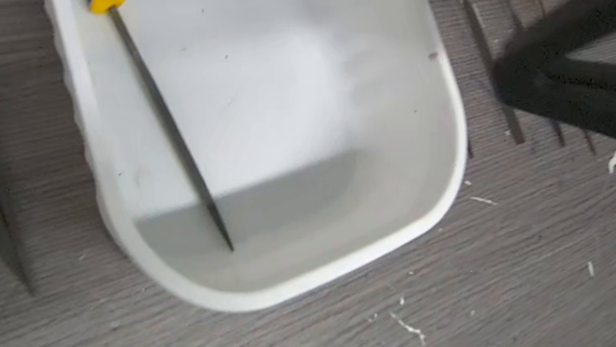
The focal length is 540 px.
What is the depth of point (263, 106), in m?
0.269
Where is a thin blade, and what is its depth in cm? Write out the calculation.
Pixel: (155, 97)
Endpoints: (111, 10), (232, 250)
Span in the image = sqrt((232 - 111)**2 + (250 - 10)**2) = 269 px
Actual span ~ 11.3 cm
Distance = focal length * actual span / span in the image = 540 * 11.3 / 269 = 22.7 cm
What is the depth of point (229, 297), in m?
0.172
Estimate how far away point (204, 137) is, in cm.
25.0
